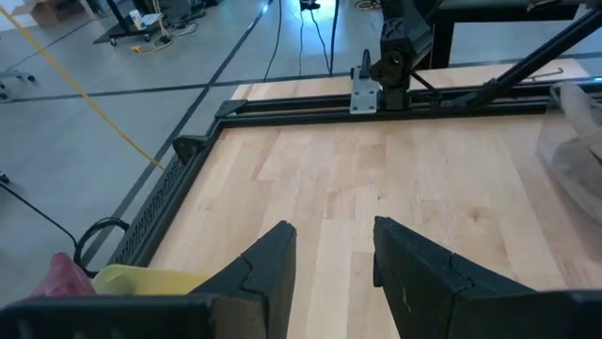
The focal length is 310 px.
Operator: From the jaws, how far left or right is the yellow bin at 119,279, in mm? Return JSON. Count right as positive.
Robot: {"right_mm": -246}
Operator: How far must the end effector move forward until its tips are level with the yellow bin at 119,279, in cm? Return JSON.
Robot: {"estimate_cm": 21.9}
